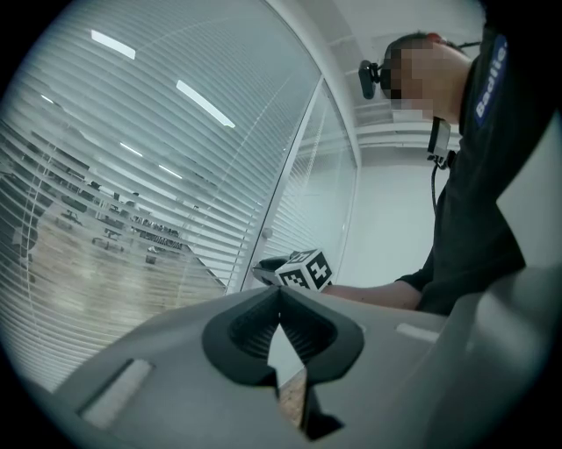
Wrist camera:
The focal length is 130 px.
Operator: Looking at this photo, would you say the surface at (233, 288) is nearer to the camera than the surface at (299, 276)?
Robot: no
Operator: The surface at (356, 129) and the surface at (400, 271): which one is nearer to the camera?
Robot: the surface at (400, 271)
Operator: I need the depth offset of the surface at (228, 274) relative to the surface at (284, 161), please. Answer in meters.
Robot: -0.069 metres
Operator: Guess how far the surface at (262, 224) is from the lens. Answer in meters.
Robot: 0.312 metres
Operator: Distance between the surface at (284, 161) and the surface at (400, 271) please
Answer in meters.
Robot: 1.060 metres
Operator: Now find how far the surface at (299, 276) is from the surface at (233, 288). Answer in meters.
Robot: 0.173 metres
